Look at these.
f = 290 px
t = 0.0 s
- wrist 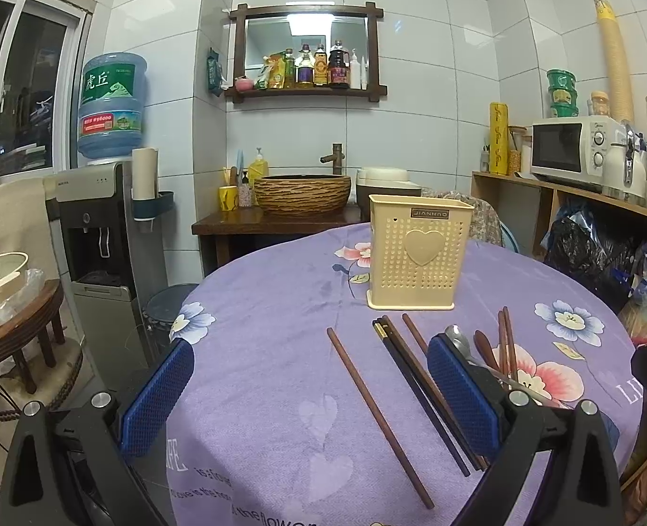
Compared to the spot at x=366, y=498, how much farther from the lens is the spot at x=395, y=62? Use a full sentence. Behind the spot at x=366, y=498, at a greater camera distance, sits the spot at x=395, y=62, by 1025 mm.
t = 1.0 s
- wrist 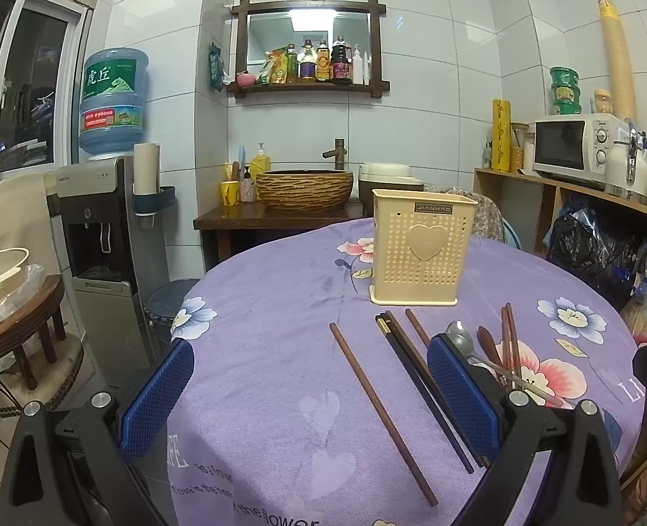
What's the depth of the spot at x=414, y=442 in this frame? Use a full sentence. From where the picture was taken, the spot at x=414, y=442 is about 192 mm away.
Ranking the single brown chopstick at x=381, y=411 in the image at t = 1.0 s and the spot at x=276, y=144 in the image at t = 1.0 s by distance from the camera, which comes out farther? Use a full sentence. Ranking the single brown chopstick at x=381, y=411 in the image at t = 1.0 s and the spot at x=276, y=144 in the image at t = 1.0 s by depth, the farther comes out as the spot at x=276, y=144 in the image at t = 1.0 s.
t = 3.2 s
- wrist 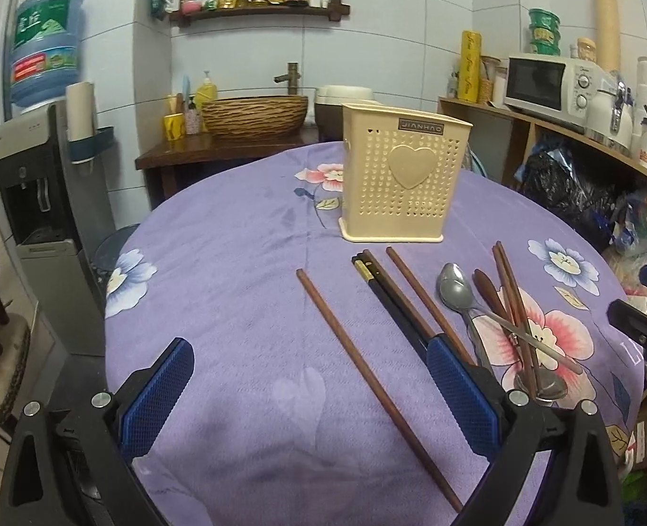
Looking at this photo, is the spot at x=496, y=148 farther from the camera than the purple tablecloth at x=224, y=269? yes
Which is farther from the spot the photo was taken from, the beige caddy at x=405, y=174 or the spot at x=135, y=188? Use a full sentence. For the beige caddy at x=405, y=174 versus the spot at x=135, y=188, the deeper object is the spot at x=135, y=188.
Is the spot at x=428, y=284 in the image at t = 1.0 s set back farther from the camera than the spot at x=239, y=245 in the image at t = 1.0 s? no
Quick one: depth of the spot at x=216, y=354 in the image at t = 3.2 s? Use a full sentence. From the lens, the spot at x=216, y=354 in the image at t = 3.2 s is about 198 mm away.
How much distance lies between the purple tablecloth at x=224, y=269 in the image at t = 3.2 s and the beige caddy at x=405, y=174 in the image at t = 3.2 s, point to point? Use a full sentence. The segment joining the purple tablecloth at x=224, y=269 in the image at t = 3.2 s and the beige caddy at x=405, y=174 in the image at t = 3.2 s has a length of 214 mm.
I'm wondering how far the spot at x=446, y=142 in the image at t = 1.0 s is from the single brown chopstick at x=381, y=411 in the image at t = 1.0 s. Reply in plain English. Straight-line distance, the single brown chopstick at x=381, y=411 in the image at t = 1.0 s to the spot at x=446, y=142 in the image at t = 1.0 s: 1438 mm.
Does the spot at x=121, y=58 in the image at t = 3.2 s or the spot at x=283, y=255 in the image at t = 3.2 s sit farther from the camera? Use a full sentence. Of the spot at x=121, y=58 in the image at t = 3.2 s and the spot at x=283, y=255 in the image at t = 3.2 s, the one sitting further away is the spot at x=121, y=58 in the image at t = 3.2 s.
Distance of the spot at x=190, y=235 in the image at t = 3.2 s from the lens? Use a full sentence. Judging by eye, the spot at x=190, y=235 in the image at t = 3.2 s is 332 mm from the camera.
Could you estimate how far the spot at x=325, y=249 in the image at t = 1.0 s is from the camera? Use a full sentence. The camera sees the spot at x=325, y=249 in the image at t = 1.0 s at a depth of 624 mm.
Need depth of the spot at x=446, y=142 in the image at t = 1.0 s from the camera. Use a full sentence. From the lens, the spot at x=446, y=142 in the image at t = 1.0 s is about 1309 mm away.
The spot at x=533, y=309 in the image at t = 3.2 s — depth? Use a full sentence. The range from the camera to the spot at x=533, y=309 in the image at t = 3.2 s is 250 mm.
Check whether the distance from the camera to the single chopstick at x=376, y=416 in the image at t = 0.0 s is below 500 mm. yes
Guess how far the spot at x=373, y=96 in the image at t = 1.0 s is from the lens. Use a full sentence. The spot at x=373, y=96 in the image at t = 1.0 s sits 1233 mm from the camera.
